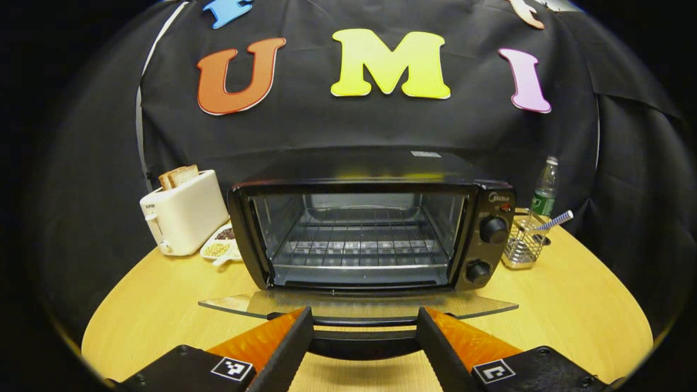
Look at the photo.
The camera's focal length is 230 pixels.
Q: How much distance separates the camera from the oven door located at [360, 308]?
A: 27 cm
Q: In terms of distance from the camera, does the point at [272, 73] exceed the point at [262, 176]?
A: yes
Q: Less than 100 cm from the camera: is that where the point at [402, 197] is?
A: yes
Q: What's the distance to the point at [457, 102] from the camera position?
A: 56 cm
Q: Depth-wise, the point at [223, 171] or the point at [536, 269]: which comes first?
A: the point at [536, 269]
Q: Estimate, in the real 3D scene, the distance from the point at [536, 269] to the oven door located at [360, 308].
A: 33 cm
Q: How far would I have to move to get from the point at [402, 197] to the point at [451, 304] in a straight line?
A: 26 cm
